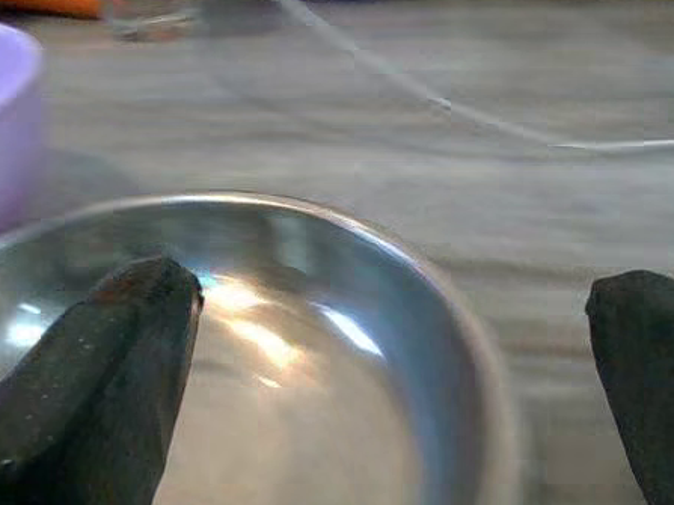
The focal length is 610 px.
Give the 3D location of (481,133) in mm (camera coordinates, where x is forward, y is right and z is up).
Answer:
(257, 61, 50)

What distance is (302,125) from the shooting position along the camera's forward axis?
27.3 centimetres

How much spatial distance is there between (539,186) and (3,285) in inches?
6.83

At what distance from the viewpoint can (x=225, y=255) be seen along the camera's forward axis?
0.165 m

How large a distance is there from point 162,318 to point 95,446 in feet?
0.069

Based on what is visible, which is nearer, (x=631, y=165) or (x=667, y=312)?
(x=667, y=312)

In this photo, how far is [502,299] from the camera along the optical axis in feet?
0.558

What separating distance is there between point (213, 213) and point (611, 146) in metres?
0.164

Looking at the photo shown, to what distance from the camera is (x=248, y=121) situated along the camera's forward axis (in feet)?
0.921

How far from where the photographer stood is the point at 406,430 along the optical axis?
0.132 metres

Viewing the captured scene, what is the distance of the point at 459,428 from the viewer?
0.121 metres

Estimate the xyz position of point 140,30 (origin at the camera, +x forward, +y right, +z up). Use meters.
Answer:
(0.381, -0.121, 0.137)

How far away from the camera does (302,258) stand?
0.533ft

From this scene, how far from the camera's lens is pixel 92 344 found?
0.069 metres

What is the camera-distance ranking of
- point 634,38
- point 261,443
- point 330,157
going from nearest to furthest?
point 261,443, point 330,157, point 634,38

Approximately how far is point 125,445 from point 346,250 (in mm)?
95

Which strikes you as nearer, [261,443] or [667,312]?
[667,312]

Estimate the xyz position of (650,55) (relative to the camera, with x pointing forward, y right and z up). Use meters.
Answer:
(0.322, 0.167, 0.106)

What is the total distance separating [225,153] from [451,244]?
0.111 metres

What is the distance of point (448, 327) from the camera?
136 mm

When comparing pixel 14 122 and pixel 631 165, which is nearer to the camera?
pixel 14 122

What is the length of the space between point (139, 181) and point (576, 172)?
16.7 cm

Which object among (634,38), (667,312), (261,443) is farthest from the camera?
(634,38)
